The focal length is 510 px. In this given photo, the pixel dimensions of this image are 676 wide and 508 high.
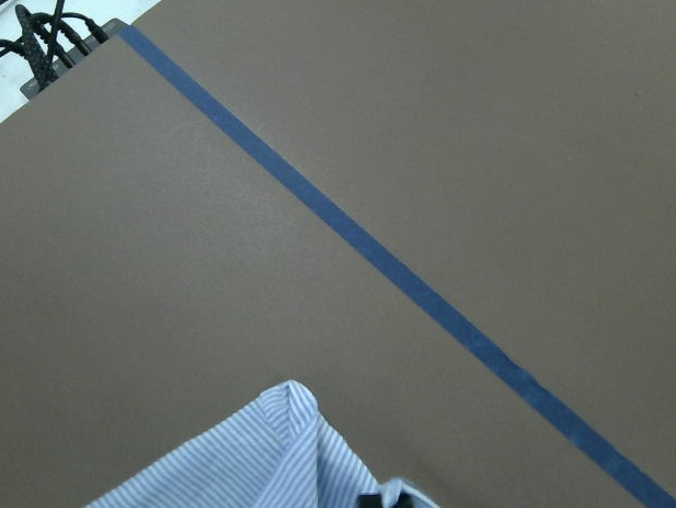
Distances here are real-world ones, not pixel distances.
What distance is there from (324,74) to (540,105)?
4.49 inches

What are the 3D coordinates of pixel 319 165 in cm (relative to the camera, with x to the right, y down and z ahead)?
(-0.9, -4.5, 25.4)

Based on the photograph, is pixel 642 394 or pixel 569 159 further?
pixel 569 159

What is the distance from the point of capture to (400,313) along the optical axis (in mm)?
227

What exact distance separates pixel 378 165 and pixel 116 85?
0.495 ft

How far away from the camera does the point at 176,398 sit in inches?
8.60

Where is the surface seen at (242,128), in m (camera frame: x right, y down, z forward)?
(-0.049, -0.065, 0.263)

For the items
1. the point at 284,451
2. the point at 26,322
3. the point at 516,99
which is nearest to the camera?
the point at 284,451

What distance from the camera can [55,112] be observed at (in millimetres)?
272

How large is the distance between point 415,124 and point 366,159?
0.032 metres

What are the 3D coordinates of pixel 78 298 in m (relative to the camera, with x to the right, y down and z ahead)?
(-0.120, 0.021, 0.236)

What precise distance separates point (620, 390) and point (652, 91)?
0.155m

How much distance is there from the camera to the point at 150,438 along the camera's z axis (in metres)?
0.214

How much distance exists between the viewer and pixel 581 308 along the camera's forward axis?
223mm

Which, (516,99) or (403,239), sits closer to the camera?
(403,239)

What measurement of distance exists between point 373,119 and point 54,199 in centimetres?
16.6

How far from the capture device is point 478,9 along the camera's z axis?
283 millimetres

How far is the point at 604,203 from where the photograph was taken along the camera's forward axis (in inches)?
9.44

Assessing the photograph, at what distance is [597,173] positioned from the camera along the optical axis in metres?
0.245

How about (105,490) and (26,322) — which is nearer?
(105,490)

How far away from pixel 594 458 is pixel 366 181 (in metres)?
0.155

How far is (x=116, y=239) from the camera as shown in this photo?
24.5 centimetres

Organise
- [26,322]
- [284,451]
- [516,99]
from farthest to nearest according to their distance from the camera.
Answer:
1. [516,99]
2. [26,322]
3. [284,451]
